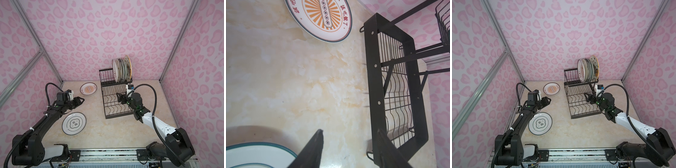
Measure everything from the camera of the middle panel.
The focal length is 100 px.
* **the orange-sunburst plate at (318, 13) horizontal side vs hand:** left
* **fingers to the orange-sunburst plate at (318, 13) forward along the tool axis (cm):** 24.6
